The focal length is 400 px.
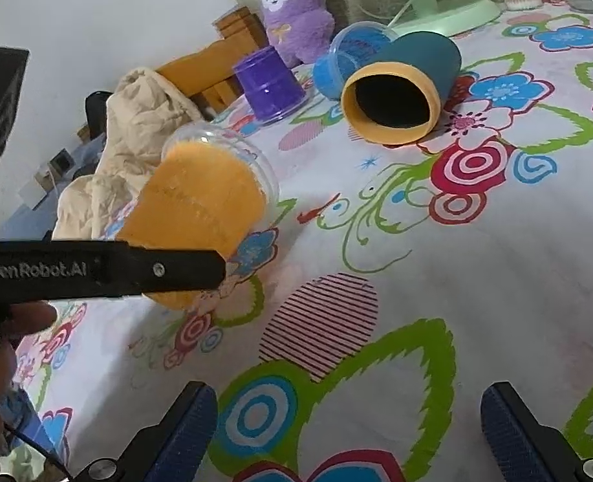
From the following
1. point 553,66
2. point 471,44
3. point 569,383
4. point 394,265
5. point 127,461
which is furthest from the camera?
point 471,44

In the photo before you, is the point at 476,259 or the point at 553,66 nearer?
the point at 476,259

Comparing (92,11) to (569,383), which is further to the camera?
(92,11)

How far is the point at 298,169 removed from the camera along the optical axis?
1.014ft

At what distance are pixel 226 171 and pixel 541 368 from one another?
162mm

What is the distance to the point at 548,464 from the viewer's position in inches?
2.41

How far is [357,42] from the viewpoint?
12.44 inches

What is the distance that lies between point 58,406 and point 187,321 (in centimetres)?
13.9

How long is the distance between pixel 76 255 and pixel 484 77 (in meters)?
0.314

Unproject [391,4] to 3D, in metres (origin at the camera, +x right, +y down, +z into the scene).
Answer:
(0.145, -0.405, 0.577)

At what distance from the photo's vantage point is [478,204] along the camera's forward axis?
18.0cm

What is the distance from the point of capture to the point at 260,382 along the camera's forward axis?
0.167 meters

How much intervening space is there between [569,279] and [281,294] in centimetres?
13.7

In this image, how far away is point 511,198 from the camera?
0.171 metres

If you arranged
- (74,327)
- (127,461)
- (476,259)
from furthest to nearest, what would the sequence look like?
(74,327)
(476,259)
(127,461)

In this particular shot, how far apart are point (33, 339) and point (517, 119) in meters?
0.516

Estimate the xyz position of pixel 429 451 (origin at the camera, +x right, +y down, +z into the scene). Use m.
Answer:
(0.041, 0.066, 0.108)

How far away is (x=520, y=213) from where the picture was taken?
16.1cm

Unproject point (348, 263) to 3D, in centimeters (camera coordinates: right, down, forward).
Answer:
(2.6, 1.1, 19.6)

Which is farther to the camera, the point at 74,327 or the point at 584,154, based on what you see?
the point at 74,327

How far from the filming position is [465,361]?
0.125 metres

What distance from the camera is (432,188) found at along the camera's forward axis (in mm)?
207

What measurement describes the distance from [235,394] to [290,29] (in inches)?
23.48
